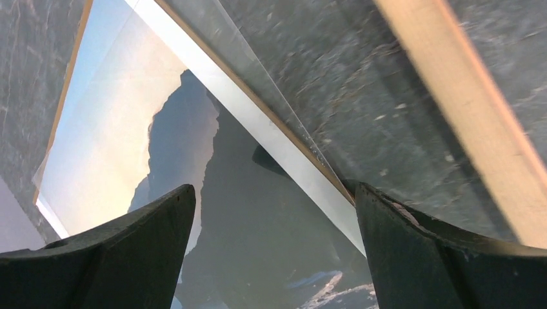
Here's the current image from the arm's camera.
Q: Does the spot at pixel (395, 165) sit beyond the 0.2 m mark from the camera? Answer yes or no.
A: no
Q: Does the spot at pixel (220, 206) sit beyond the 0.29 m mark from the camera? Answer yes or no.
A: no
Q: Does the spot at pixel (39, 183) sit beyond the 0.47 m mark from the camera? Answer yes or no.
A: no
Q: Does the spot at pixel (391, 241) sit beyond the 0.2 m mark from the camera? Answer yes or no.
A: no
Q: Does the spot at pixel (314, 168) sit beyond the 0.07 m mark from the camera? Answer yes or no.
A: yes
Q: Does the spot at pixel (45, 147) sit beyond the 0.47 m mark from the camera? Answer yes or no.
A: no
